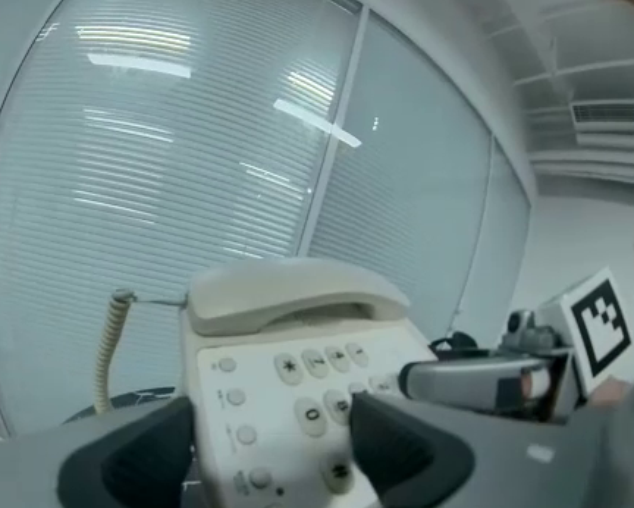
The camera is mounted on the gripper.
**So is pixel (185, 119) further from the camera than 900 millimetres, would you say?**
No

**Quick one: depth of pixel (308, 91) (millimeters)?**
717

**What's the camera's distance to pixel (59, 216) (millimeters)?**
381

**What distance separates pixel (389, 241) from the camera (millimeters)?**
971

**From where this photo was taken, how far away is pixel (250, 361) (millimeters)?**
90

**Does the camera see pixel (106, 295) at a greater distance than pixel (219, 375)?**
Yes

